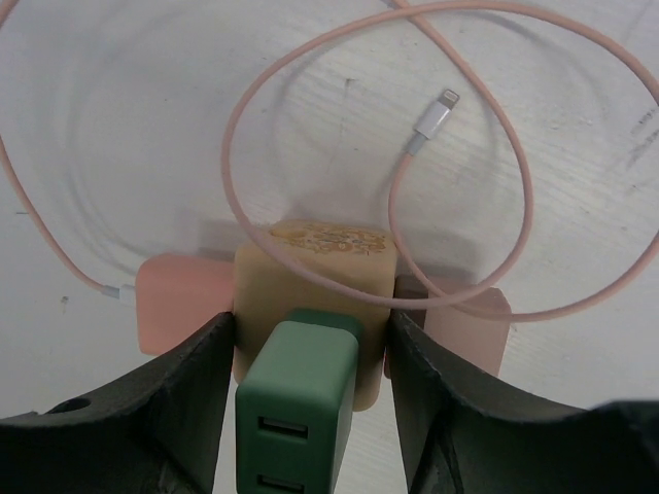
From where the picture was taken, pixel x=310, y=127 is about 17.5 cm away.
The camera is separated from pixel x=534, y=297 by 18.7 cm.
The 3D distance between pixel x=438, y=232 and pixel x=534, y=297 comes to 5.6 cm.
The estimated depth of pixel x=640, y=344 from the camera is 18.8 cm.
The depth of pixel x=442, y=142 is 17.2 cm.
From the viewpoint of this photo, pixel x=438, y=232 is 18.2 cm away.
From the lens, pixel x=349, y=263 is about 13.2 cm away.
